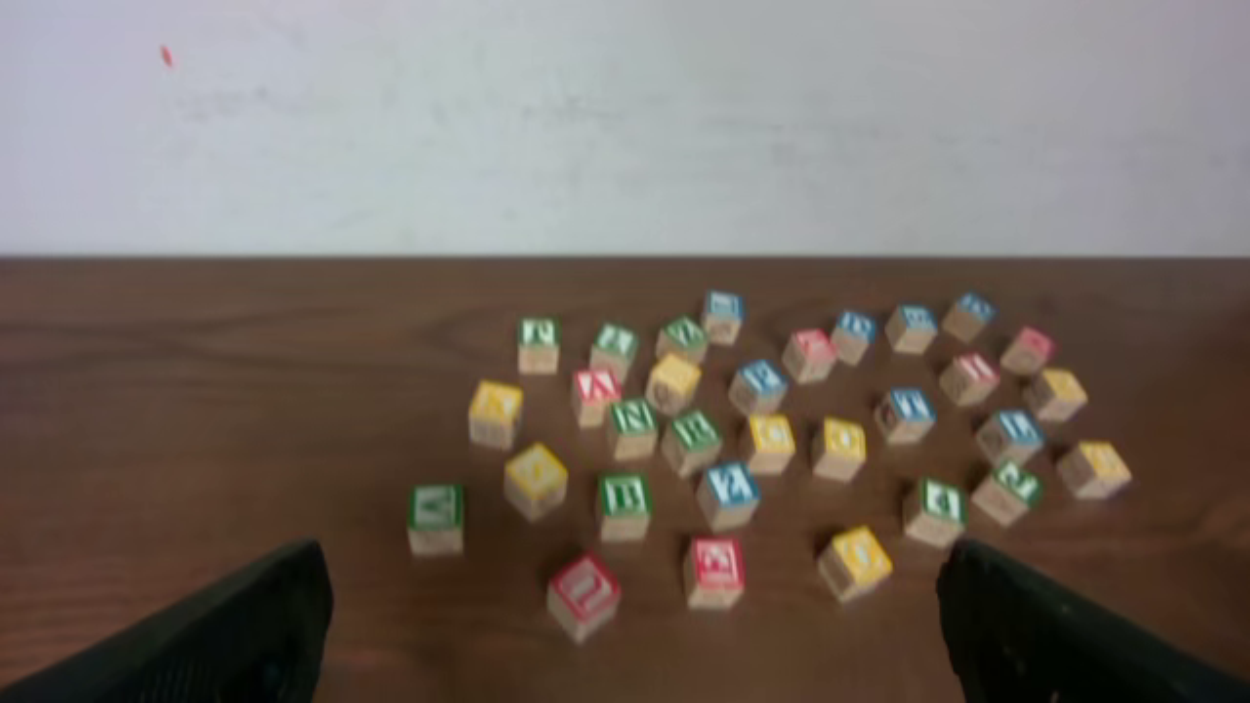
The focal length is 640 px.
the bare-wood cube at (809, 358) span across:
1.7 in.
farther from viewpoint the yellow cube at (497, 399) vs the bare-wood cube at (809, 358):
The bare-wood cube.
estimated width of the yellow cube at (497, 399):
1.4 in.
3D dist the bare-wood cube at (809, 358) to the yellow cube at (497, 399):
9.9 in.
